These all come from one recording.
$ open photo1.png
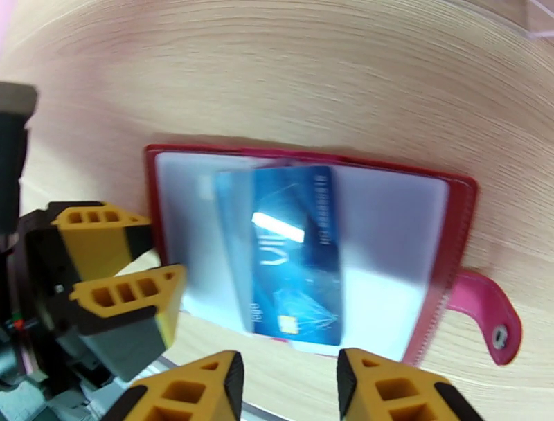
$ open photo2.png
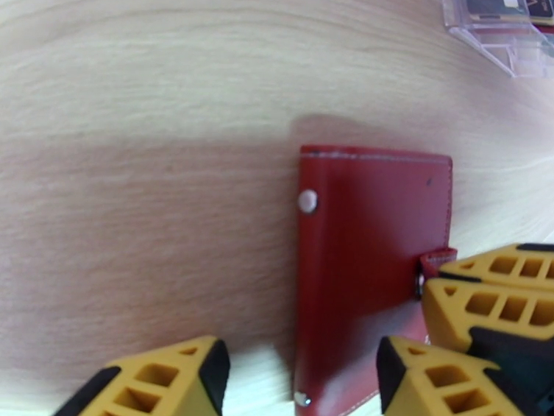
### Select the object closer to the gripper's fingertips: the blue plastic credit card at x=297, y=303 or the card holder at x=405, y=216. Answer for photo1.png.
blue plastic credit card

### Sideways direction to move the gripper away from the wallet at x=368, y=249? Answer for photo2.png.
left

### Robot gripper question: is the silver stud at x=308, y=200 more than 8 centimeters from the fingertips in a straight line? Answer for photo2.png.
No

